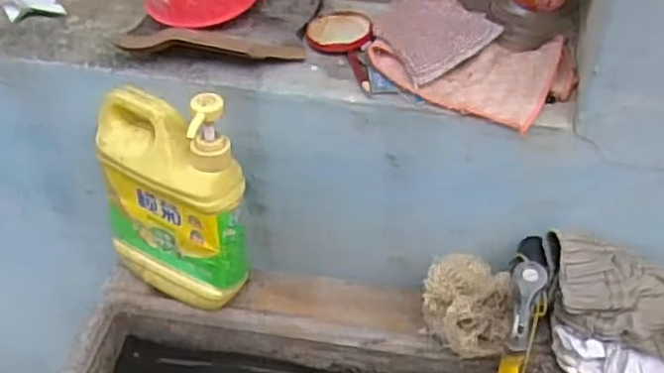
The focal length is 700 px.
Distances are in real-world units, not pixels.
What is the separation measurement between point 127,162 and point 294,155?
159 millimetres

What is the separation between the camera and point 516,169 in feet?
2.149

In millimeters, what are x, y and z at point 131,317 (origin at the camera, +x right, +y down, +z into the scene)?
(-210, 138, 738)

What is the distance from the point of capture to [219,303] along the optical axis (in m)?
0.712

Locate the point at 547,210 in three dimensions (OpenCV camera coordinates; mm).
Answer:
(215, 24, 700)

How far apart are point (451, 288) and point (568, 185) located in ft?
0.486

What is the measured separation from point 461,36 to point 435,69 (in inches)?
1.56

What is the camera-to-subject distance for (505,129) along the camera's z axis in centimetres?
61.5

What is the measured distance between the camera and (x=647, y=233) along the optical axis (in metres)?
0.686

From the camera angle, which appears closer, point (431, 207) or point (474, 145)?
point (474, 145)

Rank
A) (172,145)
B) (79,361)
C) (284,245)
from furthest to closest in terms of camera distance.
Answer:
(284,245)
(79,361)
(172,145)

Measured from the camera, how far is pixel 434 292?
0.677 metres

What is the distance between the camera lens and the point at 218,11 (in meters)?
0.643

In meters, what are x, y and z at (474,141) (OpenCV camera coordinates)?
(0.128, -0.040, 0.631)

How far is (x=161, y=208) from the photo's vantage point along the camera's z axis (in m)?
0.675

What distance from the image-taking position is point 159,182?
62.6 cm

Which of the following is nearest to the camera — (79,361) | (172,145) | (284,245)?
(172,145)

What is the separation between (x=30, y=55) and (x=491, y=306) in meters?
0.511

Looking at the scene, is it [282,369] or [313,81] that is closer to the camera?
[313,81]

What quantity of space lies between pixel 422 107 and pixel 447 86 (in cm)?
3.0

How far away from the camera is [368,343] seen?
2.322 ft

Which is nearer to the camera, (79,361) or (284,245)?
(79,361)

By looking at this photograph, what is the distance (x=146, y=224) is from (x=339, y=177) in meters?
0.198
